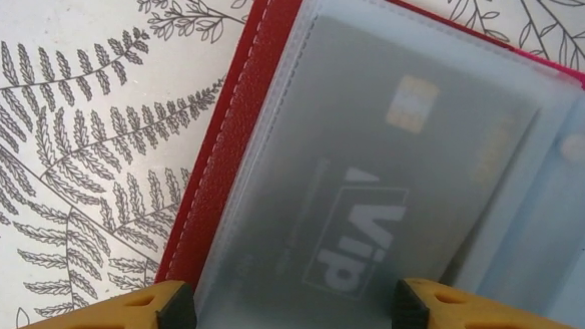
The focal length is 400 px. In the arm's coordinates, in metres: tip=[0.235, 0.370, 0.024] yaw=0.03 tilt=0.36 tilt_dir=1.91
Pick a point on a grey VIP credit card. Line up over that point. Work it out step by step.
Grey VIP credit card: at (385, 155)
Where the gripper would land: (294, 296)
Gap right in the image ≈ 0.021 m
Gap up in the image ≈ 0.034 m
Image right, in the arm's axes = (cos(yaw), sin(yaw)) = (cos(0.03), sin(0.03)) = (1.000, 0.030)
Image up, in the arm's axes = (-sin(yaw), cos(yaw)) = (-0.030, 1.000)
Move = gap right * image right + gap up * image up = 0.021 * (1.000, 0.030) + 0.034 * (-0.030, 1.000) = (0.020, 0.035) m
Target = tip + move = (0.235, 0.370) + (0.020, 0.035) = (0.255, 0.405) m
Length of the move = sqrt(0.020^2 + 0.035^2) = 0.040 m
Already lined up (within 0.02 m)? 0.040 >= 0.02, so no
